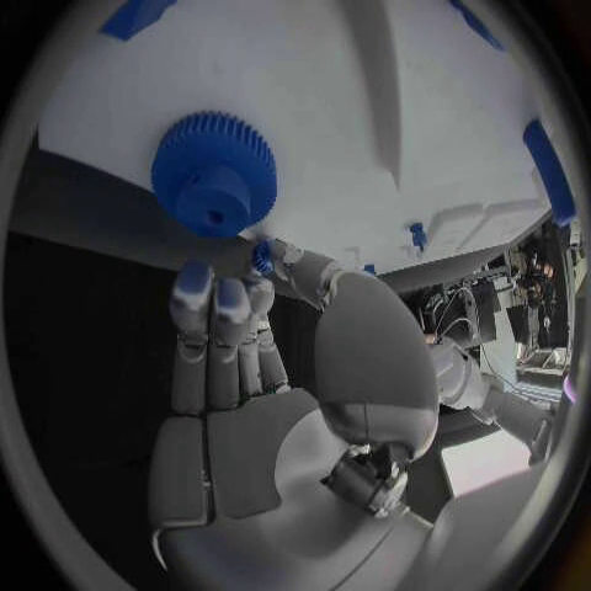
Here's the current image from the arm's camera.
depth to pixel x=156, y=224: 102 millimetres
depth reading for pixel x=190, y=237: 129 millimetres
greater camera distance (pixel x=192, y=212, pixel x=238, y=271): pixel x=238, y=271
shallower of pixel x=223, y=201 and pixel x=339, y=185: pixel x=223, y=201
